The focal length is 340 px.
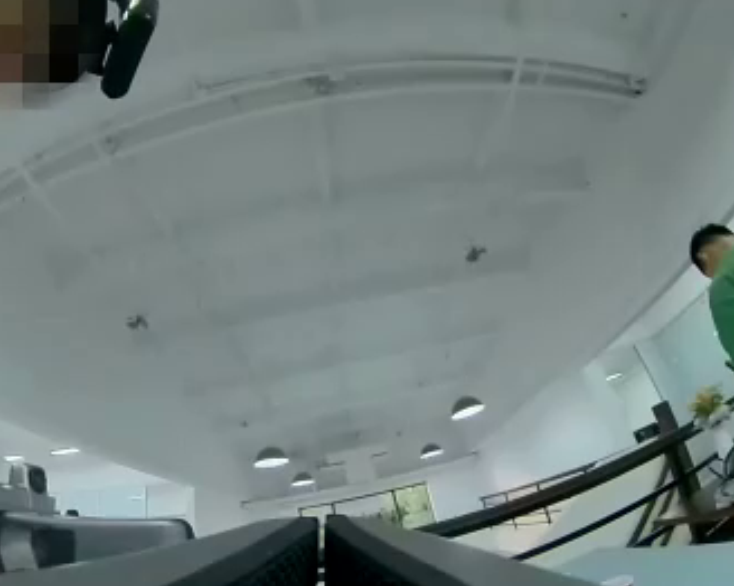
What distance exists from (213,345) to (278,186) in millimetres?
2449

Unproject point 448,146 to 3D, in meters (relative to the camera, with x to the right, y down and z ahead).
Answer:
(0.718, -1.281, 2.916)

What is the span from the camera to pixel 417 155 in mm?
2919

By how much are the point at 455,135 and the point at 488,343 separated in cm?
398.9

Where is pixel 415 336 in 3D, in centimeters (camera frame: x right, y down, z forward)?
(75.5, 66.4, 523.8)

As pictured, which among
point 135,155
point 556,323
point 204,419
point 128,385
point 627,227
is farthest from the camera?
point 204,419

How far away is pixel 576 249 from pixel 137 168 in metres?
4.504

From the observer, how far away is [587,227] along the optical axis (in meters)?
3.601

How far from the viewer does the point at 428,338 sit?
536.7 cm

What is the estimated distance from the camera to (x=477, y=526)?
1145 mm

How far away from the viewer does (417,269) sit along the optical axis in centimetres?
409.3

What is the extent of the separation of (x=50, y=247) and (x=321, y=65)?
266.1 cm

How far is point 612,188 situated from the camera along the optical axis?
3171 millimetres

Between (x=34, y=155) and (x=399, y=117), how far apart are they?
263.0cm

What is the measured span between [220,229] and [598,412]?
16.437 feet

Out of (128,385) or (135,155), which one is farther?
(128,385)

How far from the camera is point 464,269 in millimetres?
4316

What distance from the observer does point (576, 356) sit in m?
4.086

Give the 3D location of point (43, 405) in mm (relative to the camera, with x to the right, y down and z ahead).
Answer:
(-3221, 1016, 2357)

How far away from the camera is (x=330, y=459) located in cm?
655.9

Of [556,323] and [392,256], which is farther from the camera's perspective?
[556,323]

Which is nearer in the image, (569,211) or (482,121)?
(482,121)

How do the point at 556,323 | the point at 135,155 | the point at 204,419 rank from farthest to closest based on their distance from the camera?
the point at 204,419 > the point at 556,323 > the point at 135,155
